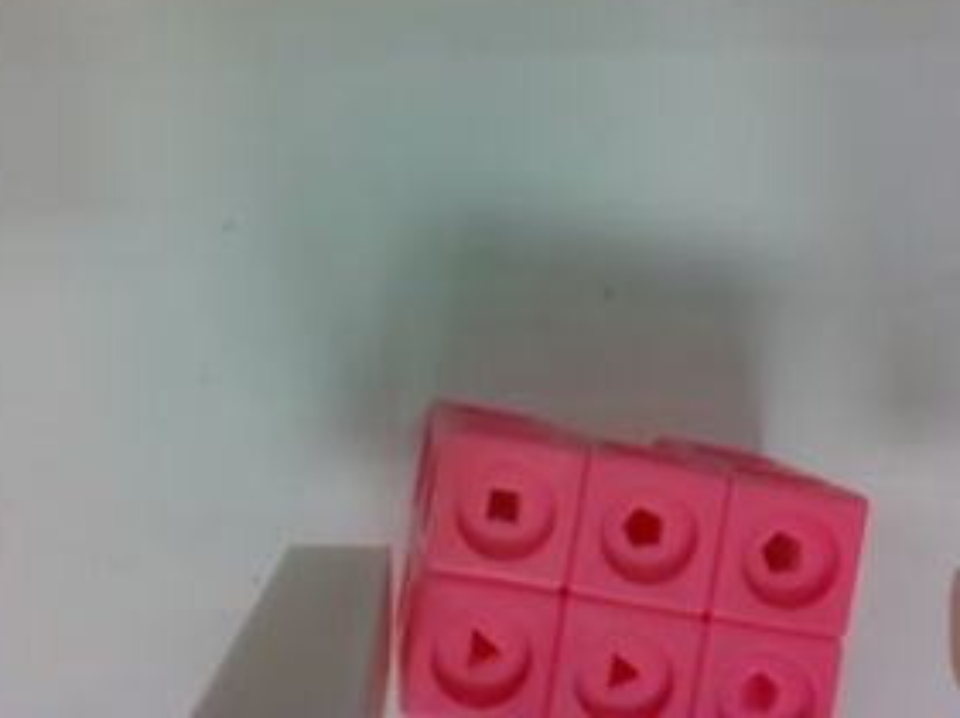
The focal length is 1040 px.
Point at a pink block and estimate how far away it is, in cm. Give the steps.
Position in the image: (630, 661)
Opposite edges: (557, 655), (696, 676)
Size in pixels = √((696 - 557)² + (676 - 655)²) = 141 px
Real size ≈ 1.9 cm
Distance from the camera = focal length × real size / size in pixels = 1040 × 1.9 / 141 = 14.0 cm
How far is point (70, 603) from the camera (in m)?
0.18
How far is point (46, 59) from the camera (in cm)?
17.5
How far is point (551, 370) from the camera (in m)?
0.18
